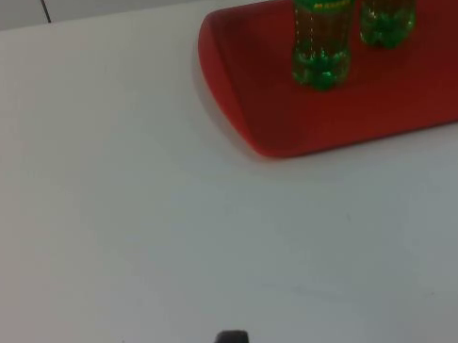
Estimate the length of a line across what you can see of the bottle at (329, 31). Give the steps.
True span ≈ 5.3 cm
Endpoints: (295, 31), (349, 32)
Apparent span = √((349 - 295)² + (32 - 31)²) = 54 px
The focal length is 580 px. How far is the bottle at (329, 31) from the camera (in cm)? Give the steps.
Distance from the camera = focal length · true span / apparent span = 580 · 5.3 / 54 = 56.9 cm
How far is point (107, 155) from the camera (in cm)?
56.4
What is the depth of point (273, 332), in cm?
43.8
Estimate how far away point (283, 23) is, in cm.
69.6
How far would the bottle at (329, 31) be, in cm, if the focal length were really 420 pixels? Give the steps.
Distance from the camera = focal length · true span / apparent span = 420 · 5.3 / 54 = 41.2 cm
